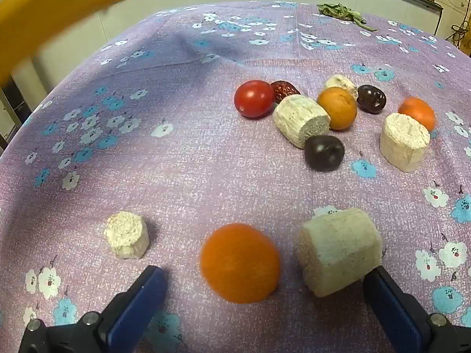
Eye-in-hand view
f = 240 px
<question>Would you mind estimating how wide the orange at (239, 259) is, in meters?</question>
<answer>0.036 m</answer>
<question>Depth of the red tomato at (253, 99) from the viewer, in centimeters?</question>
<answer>15.9 cm</answer>
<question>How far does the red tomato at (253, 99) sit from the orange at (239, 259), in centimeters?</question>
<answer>11.8 cm</answer>
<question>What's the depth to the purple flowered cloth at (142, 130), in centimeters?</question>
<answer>17.3 cm</answer>
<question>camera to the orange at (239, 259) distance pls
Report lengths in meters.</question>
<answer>0.090 m</answer>
